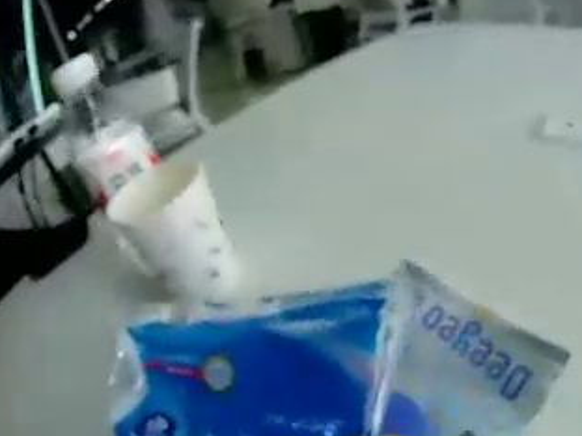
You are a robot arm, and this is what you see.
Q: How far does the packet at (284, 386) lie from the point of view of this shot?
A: 15.0 centimetres.
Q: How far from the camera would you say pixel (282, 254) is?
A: 26.9 centimetres.
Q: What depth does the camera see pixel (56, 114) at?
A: 42.0 centimetres.
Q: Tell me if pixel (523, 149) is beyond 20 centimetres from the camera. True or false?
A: True.
